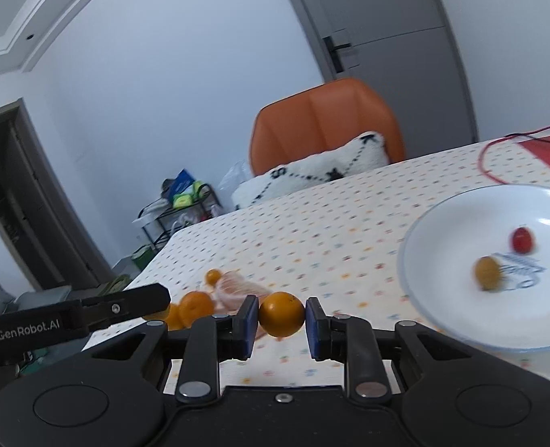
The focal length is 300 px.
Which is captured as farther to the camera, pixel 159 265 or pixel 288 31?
pixel 288 31

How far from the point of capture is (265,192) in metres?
0.858

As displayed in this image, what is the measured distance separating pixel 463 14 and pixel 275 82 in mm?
1204

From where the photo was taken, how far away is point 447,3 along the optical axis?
45.41 inches

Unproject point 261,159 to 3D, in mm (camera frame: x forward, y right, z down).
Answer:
(922, -44, -199)

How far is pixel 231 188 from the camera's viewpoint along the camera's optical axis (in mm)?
1844

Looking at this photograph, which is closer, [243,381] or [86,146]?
[243,381]

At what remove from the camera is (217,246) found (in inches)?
19.92

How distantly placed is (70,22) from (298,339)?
2.870 m

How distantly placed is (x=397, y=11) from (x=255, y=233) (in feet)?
5.549

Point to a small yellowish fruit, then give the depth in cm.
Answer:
(487, 272), 19.1 cm

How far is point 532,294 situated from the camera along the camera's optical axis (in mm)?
167

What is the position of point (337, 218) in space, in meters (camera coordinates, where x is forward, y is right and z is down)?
(0.419, 0.088, -0.008)

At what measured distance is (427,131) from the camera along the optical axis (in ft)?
5.438

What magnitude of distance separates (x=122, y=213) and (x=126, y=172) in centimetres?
42.0

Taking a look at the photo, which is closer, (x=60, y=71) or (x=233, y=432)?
(x=233, y=432)

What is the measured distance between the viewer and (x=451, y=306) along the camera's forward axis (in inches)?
7.91

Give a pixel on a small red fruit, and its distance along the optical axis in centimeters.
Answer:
[522,240], 19.9 centimeters

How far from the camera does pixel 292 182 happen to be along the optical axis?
33.27 inches
